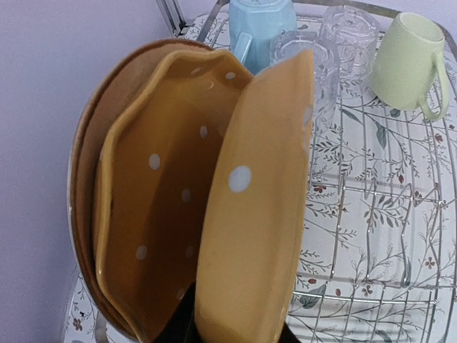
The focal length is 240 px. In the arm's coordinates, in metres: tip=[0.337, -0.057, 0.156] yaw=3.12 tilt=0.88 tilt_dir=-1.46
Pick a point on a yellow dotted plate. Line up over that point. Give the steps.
Yellow dotted plate: pixel (250, 214)
Going straight down, the gripper lands at: (226, 291)
Gap right in the image ≈ 0.012 m
Gap up in the image ≈ 0.024 m
Image right, in the arm's axes = (cos(yaw), sin(yaw)) = (cos(3.12), sin(3.12)) = (-1.000, 0.022)
Image up, in the arm's axes = (-sin(yaw), cos(yaw)) = (-0.022, -1.000)
Move = gap right × image right + gap up × image up = 0.012 × (-1.000, 0.022) + 0.024 × (-0.022, -1.000) = (-0.013, -0.024) m
New position = tip + move = (0.337, -0.057) + (-0.013, -0.024) = (0.324, -0.081) m
Length of the move = √((-0.013)² + (-0.024)²) = 0.027 m
Lined up already (within 0.02 m)? 0.027 ≥ 0.02, so no
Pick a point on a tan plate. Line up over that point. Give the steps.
Tan plate: pixel (90, 143)
Going straight down, the gripper lands at: (226, 291)
Gap right in the image ≈ -0.041 m
Gap up in the image ≈ 0.048 m
Image right, in the arm's axes = (cos(yaw), sin(yaw)) = (cos(3.12), sin(3.12)) = (-1.000, 0.022)
Image up, in the arm's axes = (-sin(yaw), cos(yaw)) = (-0.022, -1.000)
Move = gap right × image right + gap up × image up = -0.041 × (-1.000, 0.022) + 0.048 × (-0.022, -1.000) = (0.040, -0.049) m
New position = tip + move = (0.337, -0.057) + (0.040, -0.049) = (0.377, -0.106) m
Length of the move = √(0.040² + (-0.049)²) = 0.063 m
Lined up already (within 0.02 m)? 0.063 ≥ 0.02, so no
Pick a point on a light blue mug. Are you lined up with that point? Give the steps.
Light blue mug: pixel (260, 25)
Going straight down, the gripper lands at: (226, 291)
Gap right in the image ≈ 0.028 m
Gap up in the image ≈ 0.222 m
Image right, in the arm's axes = (cos(yaw), sin(yaw)) = (cos(3.12), sin(3.12)) = (-1.000, 0.022)
Image up, in the arm's axes = (-sin(yaw), cos(yaw)) = (-0.022, -1.000)
Move = gap right × image right + gap up × image up = 0.028 × (-1.000, 0.022) + 0.222 × (-0.022, -1.000) = (-0.033, -0.221) m
New position = tip + move = (0.337, -0.057) + (-0.033, -0.221) = (0.304, -0.278) m
Length of the move = √((-0.033)² + (-0.221)²) = 0.223 m
Lined up (within 0.02 m)? 0.223 ≥ 0.02, so no
